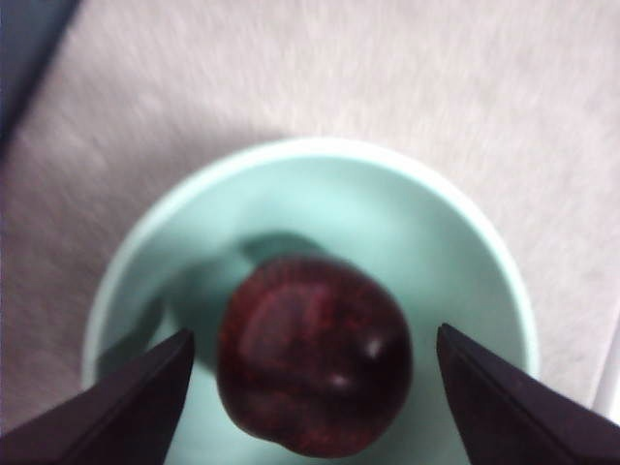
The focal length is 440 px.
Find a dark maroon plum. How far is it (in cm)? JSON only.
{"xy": [314, 353], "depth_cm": 11.3}
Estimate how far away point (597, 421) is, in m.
0.07
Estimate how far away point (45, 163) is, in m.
0.17
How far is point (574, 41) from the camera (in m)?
0.20
